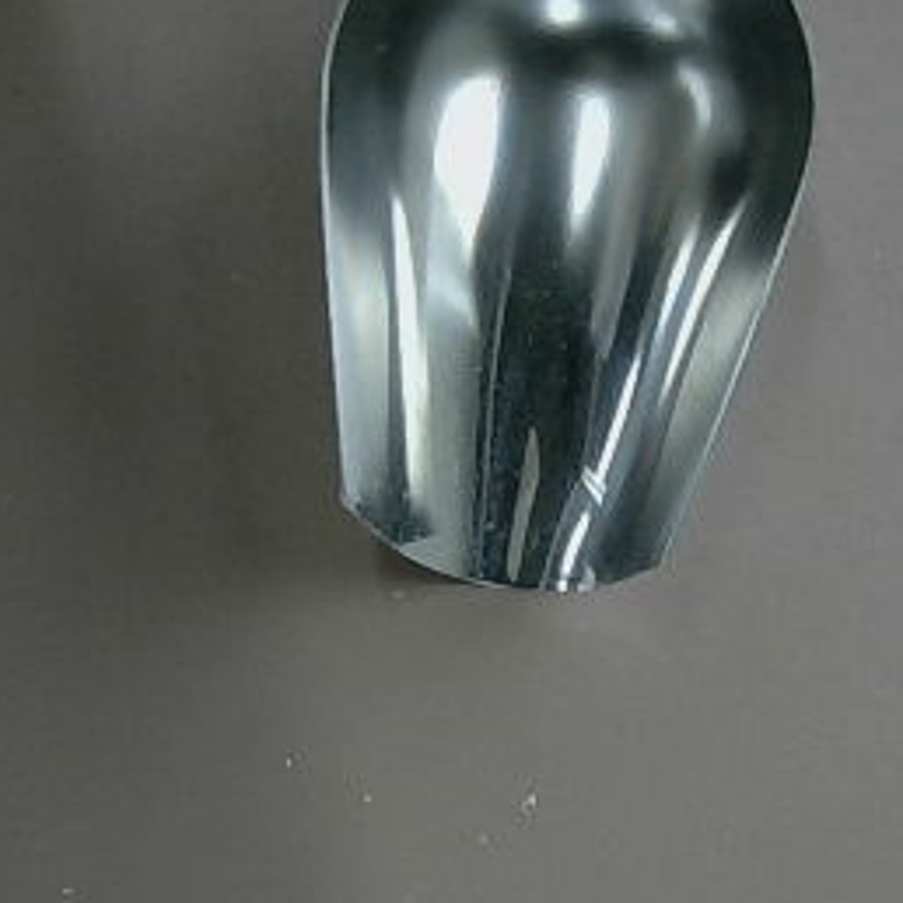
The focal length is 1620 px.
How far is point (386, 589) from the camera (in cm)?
35.4
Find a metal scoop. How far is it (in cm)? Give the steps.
Pixel: (568, 85)
Endpoints: (327, 136), (806, 136)
Size in pixels = 806 − 327 = 479 px
True size ≈ 9.5 cm
Distance from the camera = focal length × true size ÷ size in pixels = 1620 × 9.5 ÷ 479 = 32.1 cm
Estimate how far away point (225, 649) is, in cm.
35.2
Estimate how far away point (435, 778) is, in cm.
35.4
